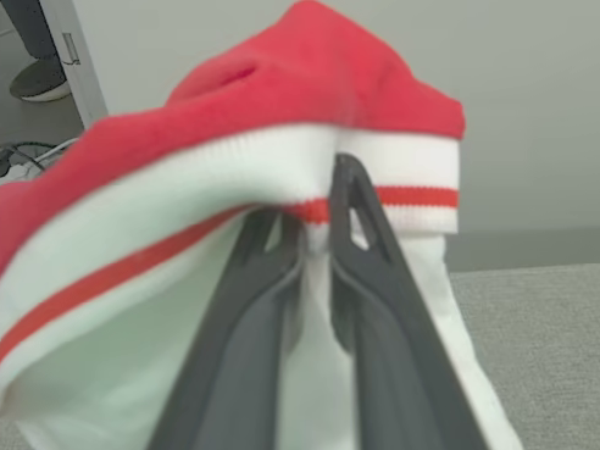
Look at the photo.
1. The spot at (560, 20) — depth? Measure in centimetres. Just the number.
49.1
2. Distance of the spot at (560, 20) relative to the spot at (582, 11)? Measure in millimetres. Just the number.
19
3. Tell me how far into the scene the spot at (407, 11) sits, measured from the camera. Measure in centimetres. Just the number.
48.7
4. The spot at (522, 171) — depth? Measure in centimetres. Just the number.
62.7
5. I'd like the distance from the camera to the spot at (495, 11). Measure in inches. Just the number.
19.1
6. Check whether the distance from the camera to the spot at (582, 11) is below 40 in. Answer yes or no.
yes
